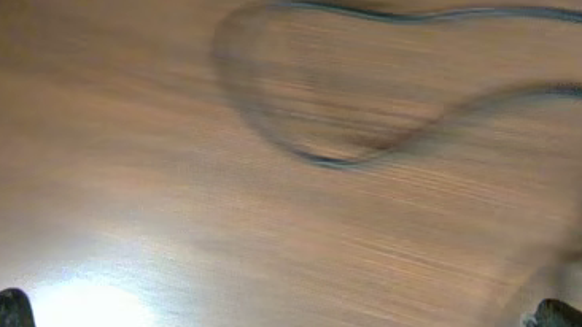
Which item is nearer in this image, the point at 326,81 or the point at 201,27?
the point at 326,81

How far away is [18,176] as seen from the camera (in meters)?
0.397

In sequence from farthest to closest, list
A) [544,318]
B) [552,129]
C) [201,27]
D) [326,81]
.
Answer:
[201,27], [326,81], [552,129], [544,318]

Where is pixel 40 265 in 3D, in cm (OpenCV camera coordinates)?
(-18.9, 7.7, 39.3)

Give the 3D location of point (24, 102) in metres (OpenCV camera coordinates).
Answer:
(-0.204, -0.047, 0.394)

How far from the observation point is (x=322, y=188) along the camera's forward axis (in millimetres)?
332

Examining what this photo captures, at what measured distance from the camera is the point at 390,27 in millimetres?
317

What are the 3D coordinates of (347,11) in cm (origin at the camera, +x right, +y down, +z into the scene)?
(3.6, -9.7, 32.5)

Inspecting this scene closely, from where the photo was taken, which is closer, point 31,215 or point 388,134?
point 388,134

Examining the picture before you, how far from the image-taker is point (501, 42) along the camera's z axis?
0.300 metres

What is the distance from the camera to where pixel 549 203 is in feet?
0.972

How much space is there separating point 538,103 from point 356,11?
122mm

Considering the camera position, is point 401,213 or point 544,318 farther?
point 401,213

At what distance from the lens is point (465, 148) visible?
30.8 cm

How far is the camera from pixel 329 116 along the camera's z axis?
0.329 metres

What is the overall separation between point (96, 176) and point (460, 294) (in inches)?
10.29

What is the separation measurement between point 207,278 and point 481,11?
0.245m

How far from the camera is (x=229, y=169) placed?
13.74 inches

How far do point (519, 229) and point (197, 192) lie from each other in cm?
20.5

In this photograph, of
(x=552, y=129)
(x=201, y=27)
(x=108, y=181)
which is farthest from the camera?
(x=108, y=181)

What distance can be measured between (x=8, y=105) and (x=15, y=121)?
0.55 inches

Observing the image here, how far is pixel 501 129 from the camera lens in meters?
0.302

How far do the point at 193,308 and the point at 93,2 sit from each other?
23.3 centimetres
